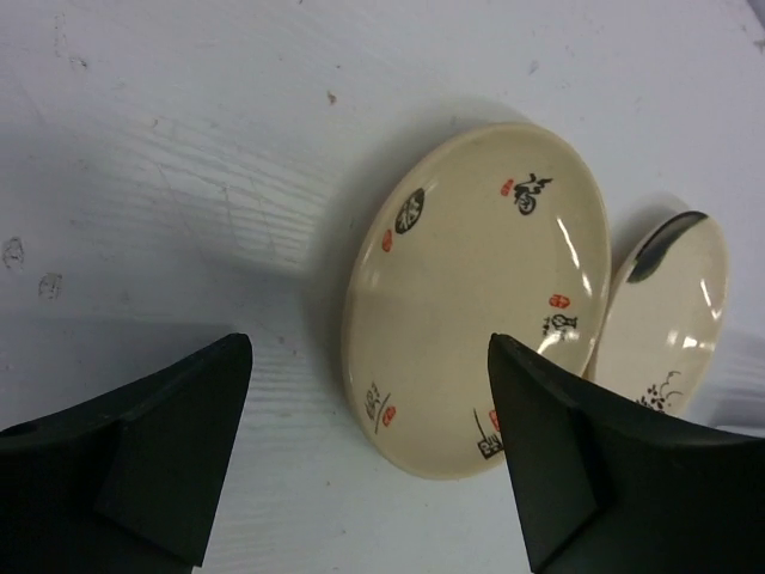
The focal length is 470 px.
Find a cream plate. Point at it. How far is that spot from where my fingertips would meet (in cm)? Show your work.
Where the fingertips would meet: at (367, 344), depth ≈ 14.9 cm
Cream plate: at (487, 244), depth ≈ 18.2 cm
Ahead = object depth - fingertip depth = 18.2 - 14.9 = 3.3 cm
Right of the fingertips ≈ 4.5 cm
Down from the fingertips ≈ -3.5 cm
Distance = sqrt(ahead^2 + right^2 + down^2) = sqrt(3.3^2 + 4.5^2 + (-3.5)^2) = 6.6 cm
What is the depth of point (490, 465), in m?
0.21
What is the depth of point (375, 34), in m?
0.14
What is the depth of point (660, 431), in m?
0.07
